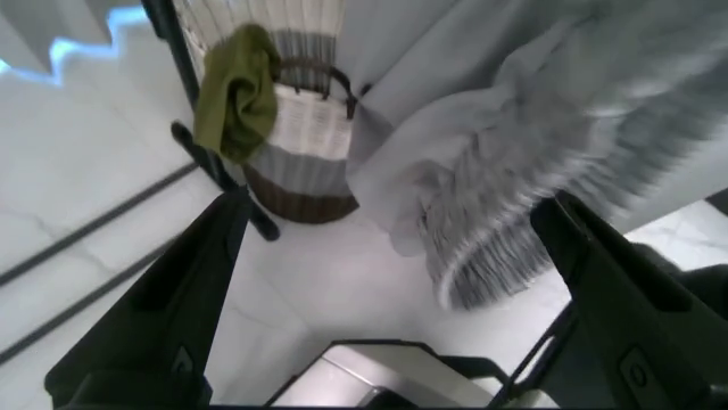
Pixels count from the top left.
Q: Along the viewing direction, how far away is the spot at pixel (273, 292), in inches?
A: About 33.5 in
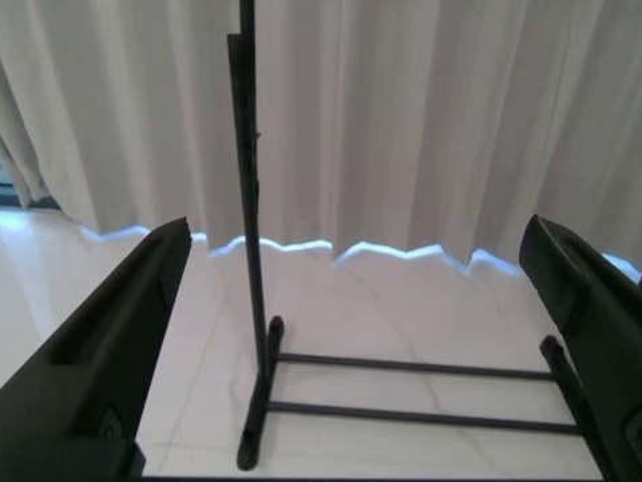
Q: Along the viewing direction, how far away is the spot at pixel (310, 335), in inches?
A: About 45.8 in
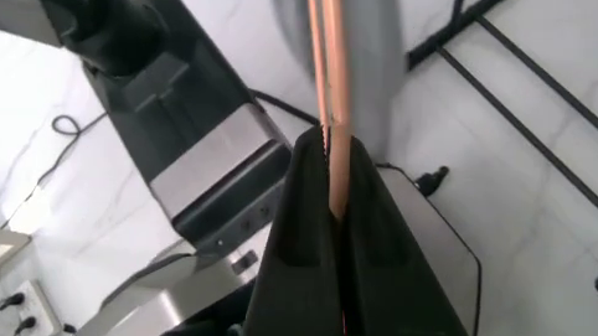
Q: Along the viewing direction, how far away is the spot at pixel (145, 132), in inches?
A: About 17.8 in
